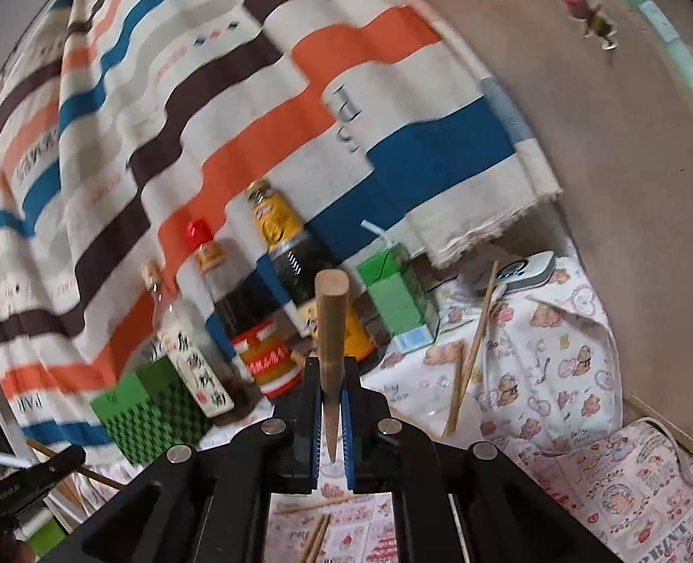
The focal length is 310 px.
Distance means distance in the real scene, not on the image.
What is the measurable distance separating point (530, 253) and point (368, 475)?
36.6 centimetres

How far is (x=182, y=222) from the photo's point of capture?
0.381 metres

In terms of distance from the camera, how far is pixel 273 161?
342mm

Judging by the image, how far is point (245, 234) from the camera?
35.5 centimetres

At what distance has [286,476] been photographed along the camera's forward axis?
6.3 cm

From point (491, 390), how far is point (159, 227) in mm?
471

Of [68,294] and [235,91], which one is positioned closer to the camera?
[235,91]

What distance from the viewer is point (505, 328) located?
0.275m

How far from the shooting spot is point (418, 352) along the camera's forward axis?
1.011 feet

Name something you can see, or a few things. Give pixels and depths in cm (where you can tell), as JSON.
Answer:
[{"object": "tablecloth", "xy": [631, 500]}, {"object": "cup", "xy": [435, 411], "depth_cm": 29.5}]

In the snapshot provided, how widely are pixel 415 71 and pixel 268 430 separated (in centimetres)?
31.8

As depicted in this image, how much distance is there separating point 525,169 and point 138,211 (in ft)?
1.811

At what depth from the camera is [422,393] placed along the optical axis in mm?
301

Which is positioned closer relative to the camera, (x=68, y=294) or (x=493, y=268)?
(x=493, y=268)

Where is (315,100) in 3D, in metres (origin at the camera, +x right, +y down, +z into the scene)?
(-0.036, -0.223, 0.331)

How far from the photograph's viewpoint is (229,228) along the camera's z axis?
401 mm

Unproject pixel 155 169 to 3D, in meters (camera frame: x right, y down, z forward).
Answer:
(-0.278, -0.167, 0.367)

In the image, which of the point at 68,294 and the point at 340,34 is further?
the point at 68,294
